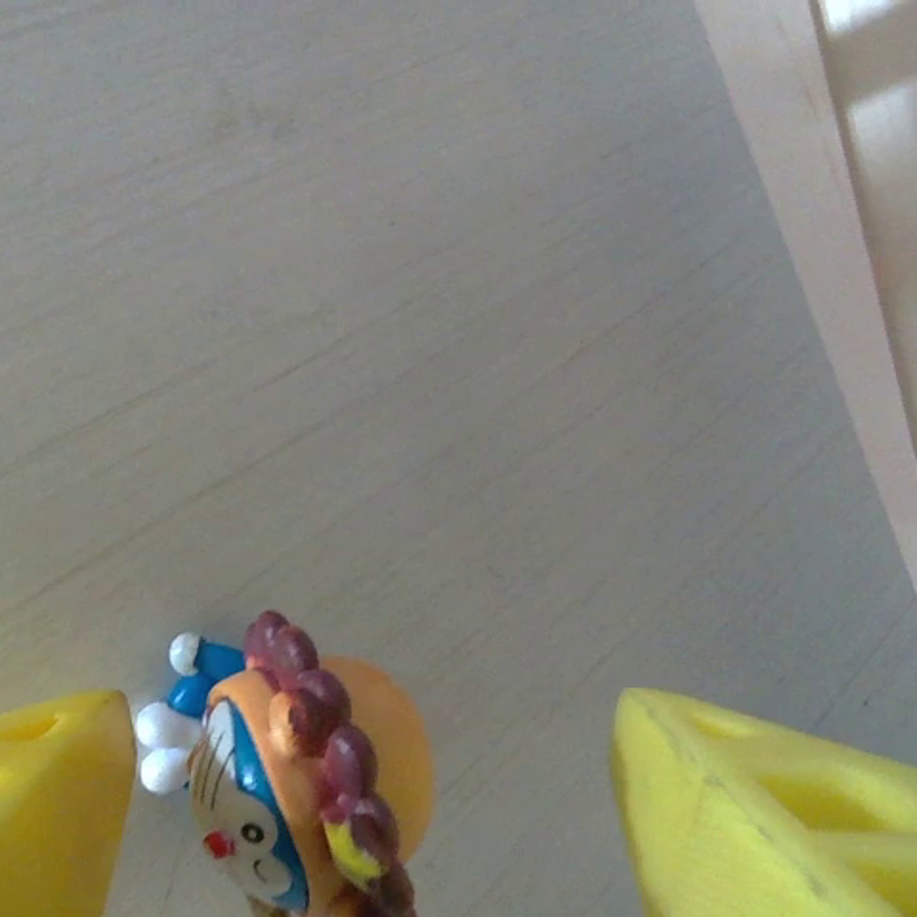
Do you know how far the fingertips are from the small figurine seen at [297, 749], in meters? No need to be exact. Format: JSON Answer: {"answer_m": 0.02}
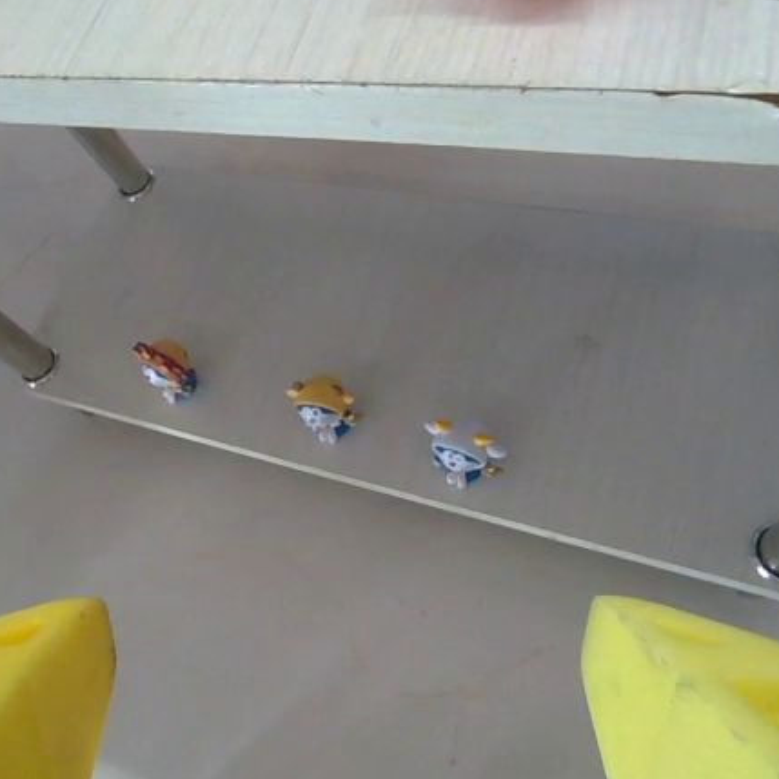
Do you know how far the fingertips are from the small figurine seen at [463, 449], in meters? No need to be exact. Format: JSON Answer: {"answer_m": 0.26}
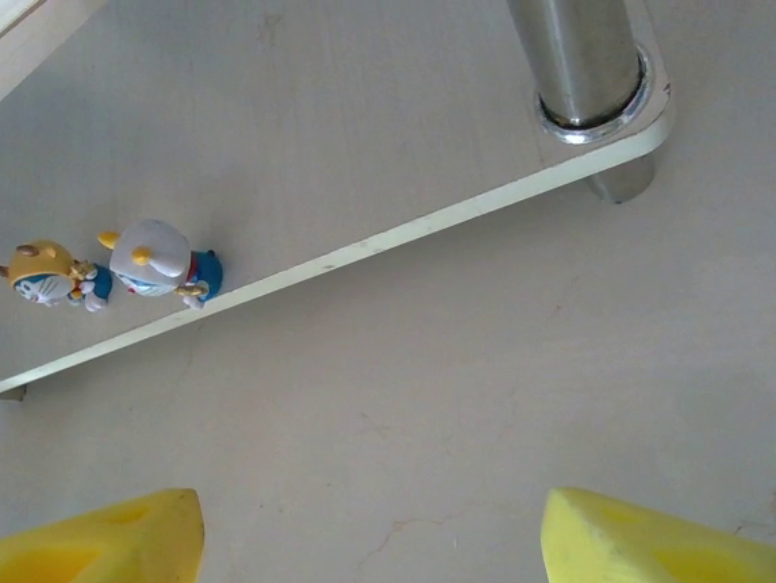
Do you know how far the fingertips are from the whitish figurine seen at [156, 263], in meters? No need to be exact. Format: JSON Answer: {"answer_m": 0.13}
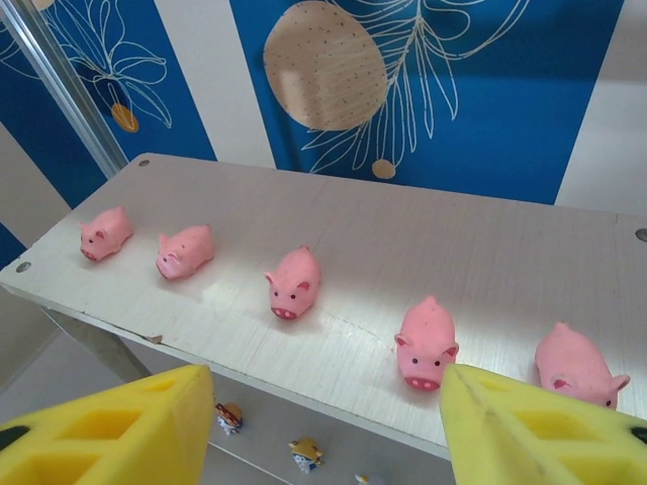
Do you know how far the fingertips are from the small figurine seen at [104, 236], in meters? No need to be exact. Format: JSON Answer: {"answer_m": 0.29}
